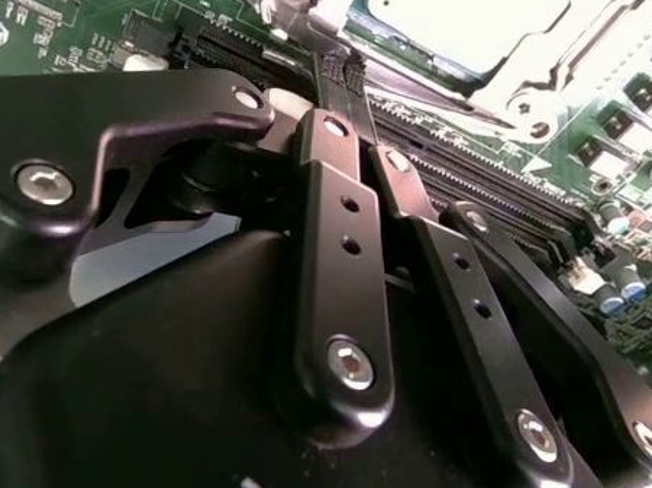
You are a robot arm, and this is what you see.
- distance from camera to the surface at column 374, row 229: 9.8 cm
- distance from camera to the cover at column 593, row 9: 13.8 cm
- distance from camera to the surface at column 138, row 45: 12.8 cm
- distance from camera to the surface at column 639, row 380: 11.0 cm
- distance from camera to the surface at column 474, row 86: 15.3 cm
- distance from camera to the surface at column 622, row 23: 14.3 cm
